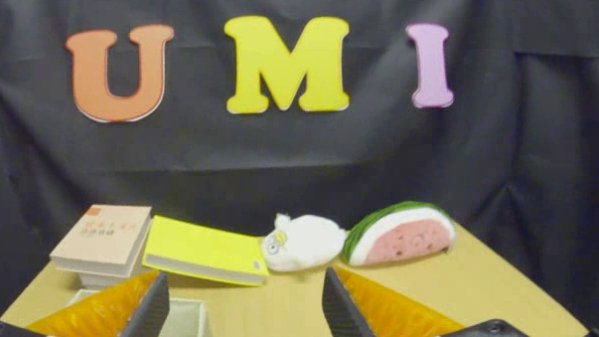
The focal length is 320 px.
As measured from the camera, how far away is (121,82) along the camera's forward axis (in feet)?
2.58

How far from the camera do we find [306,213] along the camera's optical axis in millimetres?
986

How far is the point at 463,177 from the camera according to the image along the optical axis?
1.09 m

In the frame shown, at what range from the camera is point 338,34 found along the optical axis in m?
0.87

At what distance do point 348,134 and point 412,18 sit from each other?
50.6cm

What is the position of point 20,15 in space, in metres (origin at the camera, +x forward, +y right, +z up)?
(0.612, -0.887, 0.560)

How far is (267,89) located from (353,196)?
0.46 metres

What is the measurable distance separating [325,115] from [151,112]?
0.50 m

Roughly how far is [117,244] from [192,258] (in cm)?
15.6

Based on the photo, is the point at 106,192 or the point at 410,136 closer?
the point at 106,192

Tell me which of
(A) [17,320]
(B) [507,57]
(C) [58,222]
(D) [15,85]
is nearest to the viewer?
(A) [17,320]

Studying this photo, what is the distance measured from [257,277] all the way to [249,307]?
8.5cm

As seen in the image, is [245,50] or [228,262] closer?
[228,262]

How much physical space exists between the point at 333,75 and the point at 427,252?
616 mm

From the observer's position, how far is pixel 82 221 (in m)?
0.61

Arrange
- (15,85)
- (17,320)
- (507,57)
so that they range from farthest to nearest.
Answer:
(507,57) → (15,85) → (17,320)

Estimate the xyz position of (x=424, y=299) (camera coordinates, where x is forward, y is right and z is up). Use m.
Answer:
(0.588, 0.274, -0.319)

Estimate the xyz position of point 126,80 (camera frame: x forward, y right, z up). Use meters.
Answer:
(0.789, -0.491, 0.288)

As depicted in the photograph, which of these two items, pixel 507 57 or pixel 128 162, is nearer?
pixel 128 162

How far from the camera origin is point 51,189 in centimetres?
81.3

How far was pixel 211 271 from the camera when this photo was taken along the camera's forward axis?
23.74 inches

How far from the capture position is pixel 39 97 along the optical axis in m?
0.72

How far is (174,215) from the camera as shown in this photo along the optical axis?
0.90 m
